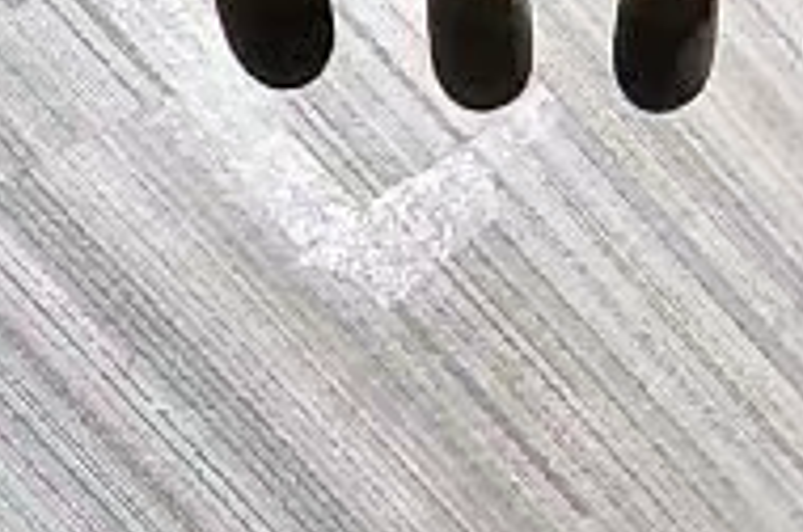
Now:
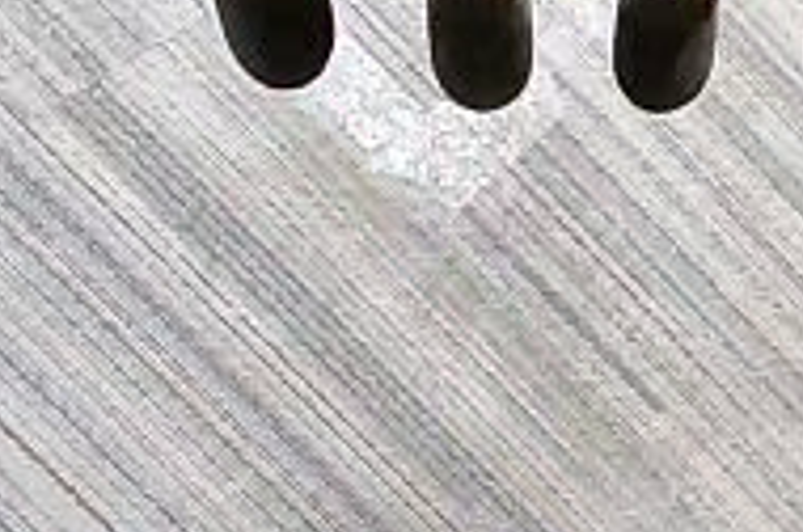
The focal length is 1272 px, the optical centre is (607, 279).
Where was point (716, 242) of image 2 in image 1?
[646, 345]
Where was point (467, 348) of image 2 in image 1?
[390, 448]
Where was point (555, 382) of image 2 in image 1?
[479, 483]
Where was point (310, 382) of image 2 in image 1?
[228, 480]
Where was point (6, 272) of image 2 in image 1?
out of view
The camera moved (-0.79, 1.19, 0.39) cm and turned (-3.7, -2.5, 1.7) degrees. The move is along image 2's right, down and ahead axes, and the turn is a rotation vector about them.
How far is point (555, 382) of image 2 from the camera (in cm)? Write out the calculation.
In image 1: (479, 483)
Lens distortion: small
With the camera's turn undone = (479, 483) rotated by (3.7, 2.5, -1.7) degrees = (541, 402)
Parallax in y = 402 − 382 = 20 px
Pixels from centre = 402 − 279 = 123 px
Depth = (focal length × move down − pixels from centre × move ahead) ÷ parallax = (1272 × 1.19 − 123 × 0.39) ÷ 20 = (1513.68 − 47.97) ÷ 20 = 1465.71 ÷ 20 = 73.3 cm
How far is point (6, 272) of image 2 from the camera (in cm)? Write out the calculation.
In image 1: out of view, so can't triangulate
Depth ≈ 61.1 cm
